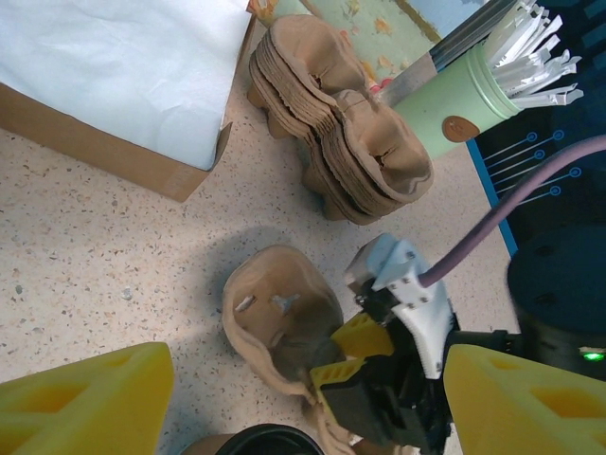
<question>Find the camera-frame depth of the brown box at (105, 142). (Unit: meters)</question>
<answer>~0.250 meters</answer>
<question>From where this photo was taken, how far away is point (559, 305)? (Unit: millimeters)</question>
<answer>~149 millimeters</answer>
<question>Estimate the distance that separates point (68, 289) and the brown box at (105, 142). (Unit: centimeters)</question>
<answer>~10.3 centimeters</answer>
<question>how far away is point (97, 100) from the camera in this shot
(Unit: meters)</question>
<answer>~0.258 meters</answer>
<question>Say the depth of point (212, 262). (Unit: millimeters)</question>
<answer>~316 millimeters</answer>
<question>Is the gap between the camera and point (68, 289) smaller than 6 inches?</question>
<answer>no</answer>
